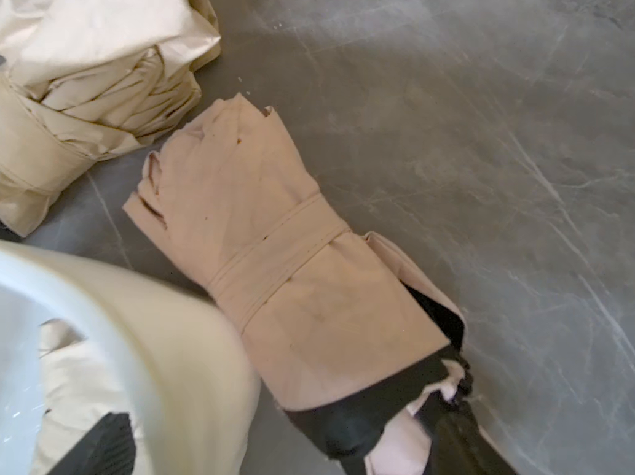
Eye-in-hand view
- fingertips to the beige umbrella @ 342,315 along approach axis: 0.055 m
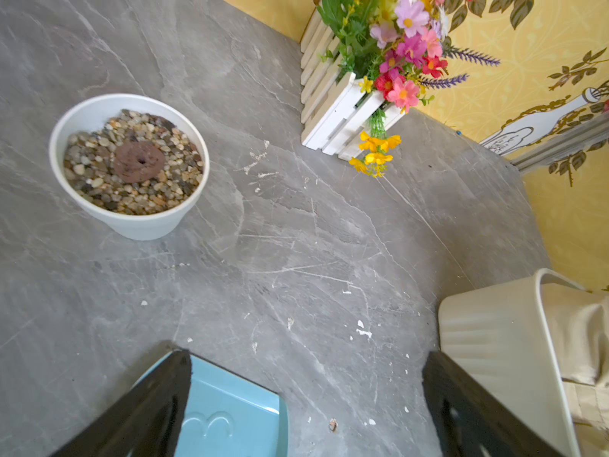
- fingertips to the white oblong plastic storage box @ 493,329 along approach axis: 0.149 m
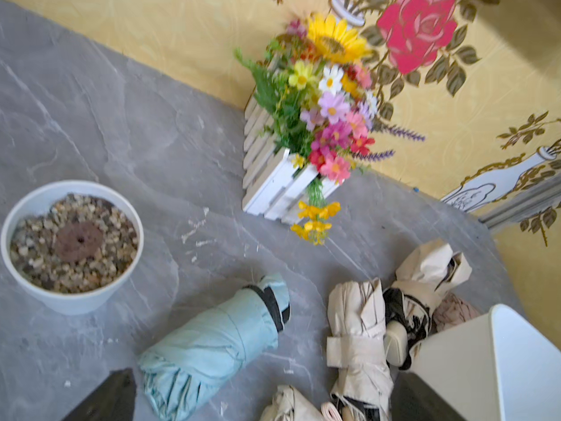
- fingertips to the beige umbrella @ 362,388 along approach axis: 0.144 m
